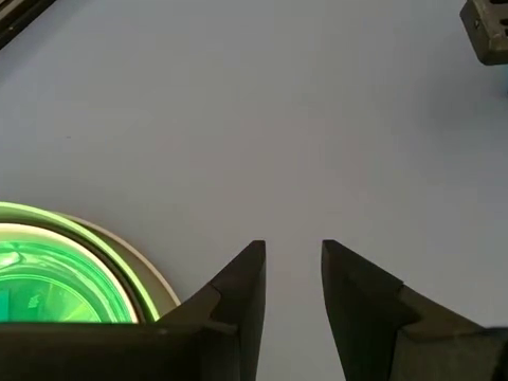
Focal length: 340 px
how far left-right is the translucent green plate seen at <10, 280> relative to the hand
16.1 cm to the left
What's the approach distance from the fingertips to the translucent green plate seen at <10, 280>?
roughly 7.7 cm
